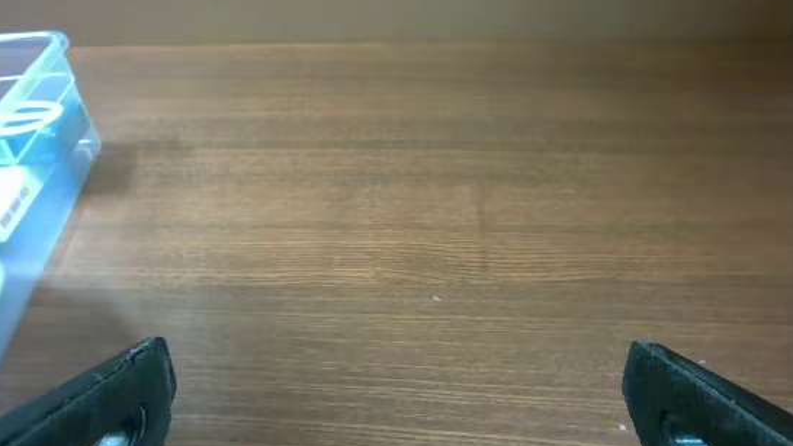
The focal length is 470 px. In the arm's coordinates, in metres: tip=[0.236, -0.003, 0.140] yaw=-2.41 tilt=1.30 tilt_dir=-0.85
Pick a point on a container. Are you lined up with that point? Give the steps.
Container: at (26, 143)
Going straight down, the gripper lands: below the picture
Offset right in the picture ≈ -0.263 m
Offset up in the picture ≈ 0.213 m
Picture right, in the arm's axes = (cos(yaw), sin(yaw)) = (cos(-2.41), sin(-2.41)) = (-0.744, -0.668)
Picture up, in the arm's axes = (-sin(yaw), cos(yaw)) = (0.668, -0.744)
Move = offset right · picture right + offset up · picture up = -0.263 · (-0.744, -0.668) + 0.213 · (0.668, -0.744) = (0.338, 0.017) m
Target = tip + move = (0.236, -0.003) + (0.338, 0.017) = (0.574, 0.014) m
Distance to move = √(0.338² + 0.017²) = 0.338 m
Lined up (within 0.02 m)? 0.338 ≥ 0.02, so no
